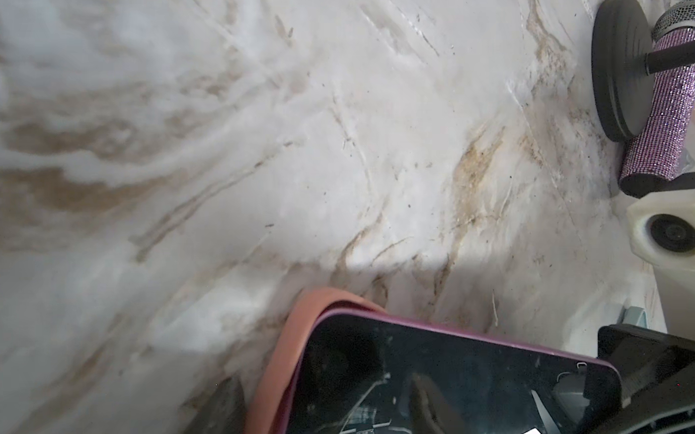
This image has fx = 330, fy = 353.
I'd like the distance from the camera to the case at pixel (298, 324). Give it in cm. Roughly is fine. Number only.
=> 10
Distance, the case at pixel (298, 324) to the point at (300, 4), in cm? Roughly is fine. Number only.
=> 10
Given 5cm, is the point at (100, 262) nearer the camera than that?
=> no
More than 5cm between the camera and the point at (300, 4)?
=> yes
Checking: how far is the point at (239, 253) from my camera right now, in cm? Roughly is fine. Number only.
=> 10
